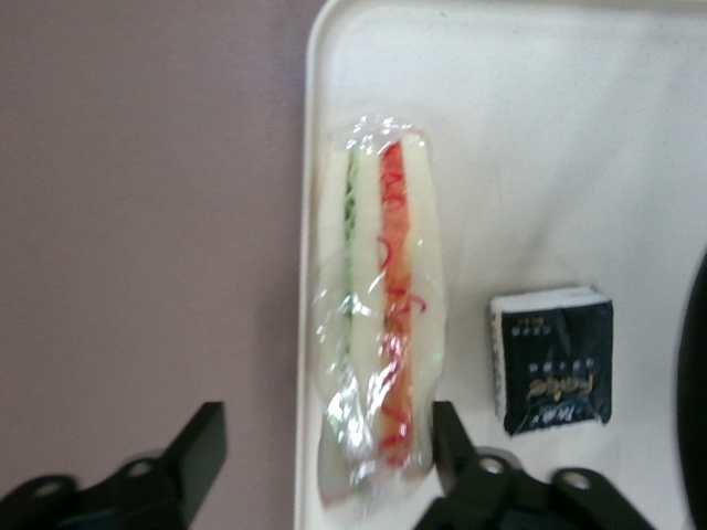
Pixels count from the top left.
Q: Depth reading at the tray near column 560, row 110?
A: 0.196 m.
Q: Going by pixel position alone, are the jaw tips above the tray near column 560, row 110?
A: No.
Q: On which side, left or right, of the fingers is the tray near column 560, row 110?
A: Right.
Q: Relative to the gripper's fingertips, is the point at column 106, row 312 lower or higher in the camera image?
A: Higher.
